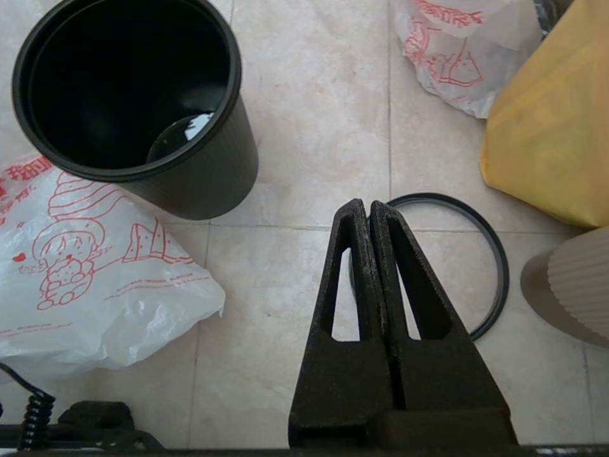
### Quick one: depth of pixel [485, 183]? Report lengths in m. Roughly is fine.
0.67 meters.

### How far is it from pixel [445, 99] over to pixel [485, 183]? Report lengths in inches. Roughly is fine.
6 inches.

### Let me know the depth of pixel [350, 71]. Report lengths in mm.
728 millimeters.

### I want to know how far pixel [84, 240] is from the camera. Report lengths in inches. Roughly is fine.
24 inches.

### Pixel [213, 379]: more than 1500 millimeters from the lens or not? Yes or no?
No.

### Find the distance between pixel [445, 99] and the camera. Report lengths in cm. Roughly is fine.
69 centimeters.

